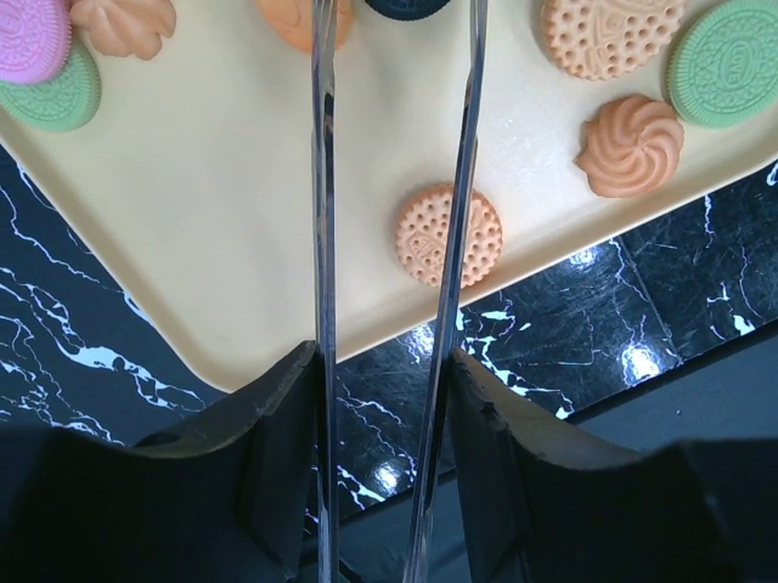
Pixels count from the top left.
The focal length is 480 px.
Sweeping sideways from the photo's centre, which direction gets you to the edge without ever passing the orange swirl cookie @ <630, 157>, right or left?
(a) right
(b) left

b

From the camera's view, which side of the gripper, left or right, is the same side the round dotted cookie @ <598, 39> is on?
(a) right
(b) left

a

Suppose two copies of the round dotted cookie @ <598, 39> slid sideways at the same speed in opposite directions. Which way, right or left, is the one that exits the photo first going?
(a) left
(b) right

b

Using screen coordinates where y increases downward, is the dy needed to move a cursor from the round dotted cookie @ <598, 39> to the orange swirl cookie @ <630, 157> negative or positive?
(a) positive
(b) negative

a

